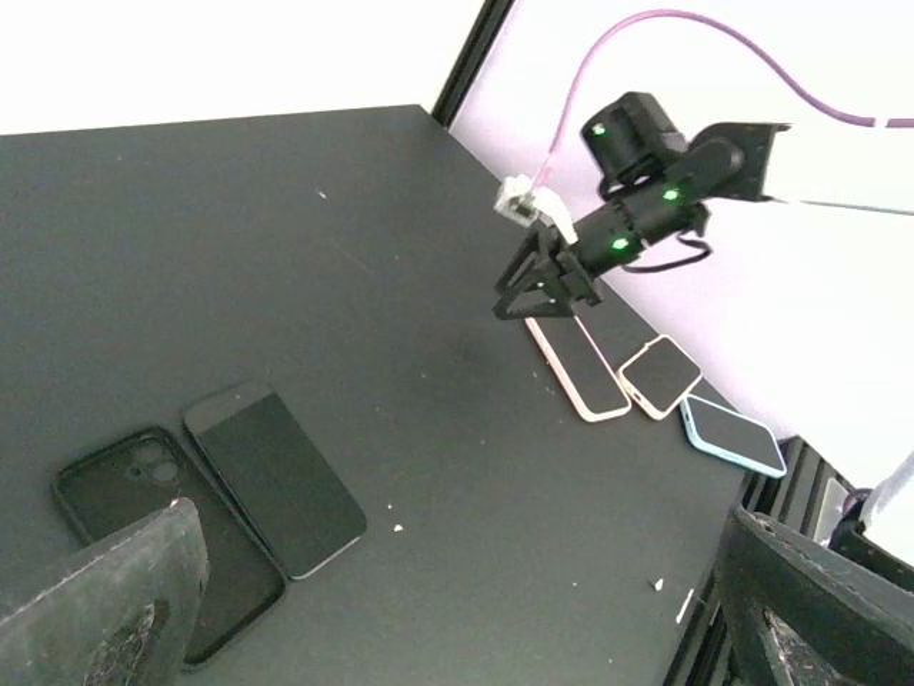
1. Give the along-axis distance from the fingertip plane to the thin dark phone located at (124, 482). Give it in centimeters. Format: JSON
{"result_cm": 20.8}
2. In the left-right direction, how far is the thin dark phone located at (124, 482) from the fingers, in centimeters? Format: JSON Use signs: + is right.
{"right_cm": -21.7}
